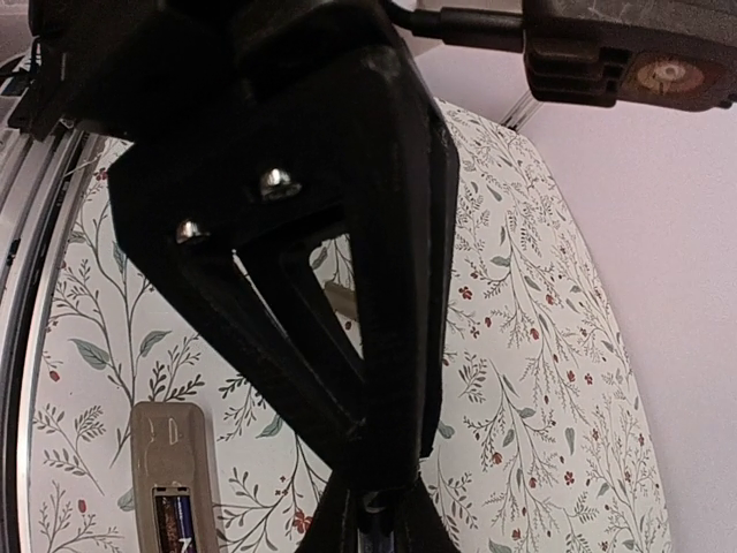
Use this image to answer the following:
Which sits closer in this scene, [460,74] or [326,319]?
[326,319]

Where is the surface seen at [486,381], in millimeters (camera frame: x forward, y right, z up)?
(360, 113, -105)

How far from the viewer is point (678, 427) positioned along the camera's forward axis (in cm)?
41.9

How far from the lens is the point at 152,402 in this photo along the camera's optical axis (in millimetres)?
211

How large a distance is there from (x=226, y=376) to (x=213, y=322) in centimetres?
20.9

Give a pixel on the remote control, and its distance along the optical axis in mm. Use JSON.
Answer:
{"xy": [171, 444], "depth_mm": 200}

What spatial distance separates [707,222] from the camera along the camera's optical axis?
0.42 metres

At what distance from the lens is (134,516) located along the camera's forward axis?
18.1 centimetres

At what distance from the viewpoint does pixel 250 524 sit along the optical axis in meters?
0.21

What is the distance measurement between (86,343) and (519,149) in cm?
73.0

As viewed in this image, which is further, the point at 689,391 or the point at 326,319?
the point at 689,391

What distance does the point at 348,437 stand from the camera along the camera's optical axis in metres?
0.07

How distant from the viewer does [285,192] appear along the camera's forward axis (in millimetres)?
61

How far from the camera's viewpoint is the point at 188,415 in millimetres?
215

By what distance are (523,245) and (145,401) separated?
0.48 m

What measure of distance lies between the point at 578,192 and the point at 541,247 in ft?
0.65

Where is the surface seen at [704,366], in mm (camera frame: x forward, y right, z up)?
(404, 471, -131)

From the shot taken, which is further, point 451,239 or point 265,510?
point 265,510
